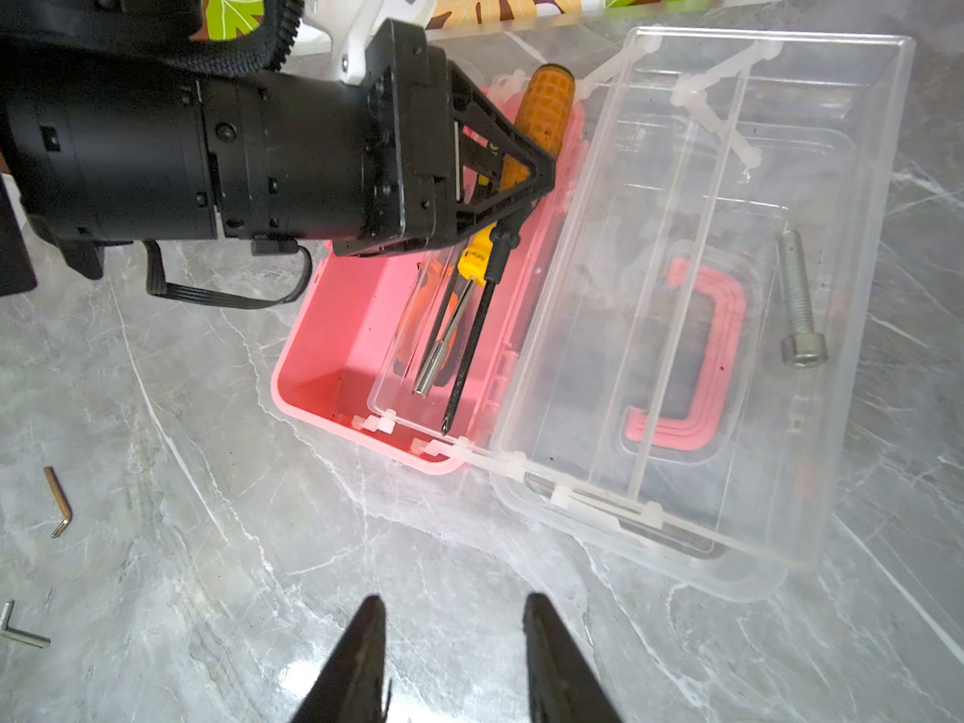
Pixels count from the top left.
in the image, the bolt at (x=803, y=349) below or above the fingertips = above
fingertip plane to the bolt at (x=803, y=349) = 103 millimetres
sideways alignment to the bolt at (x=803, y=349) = right 151 millimetres
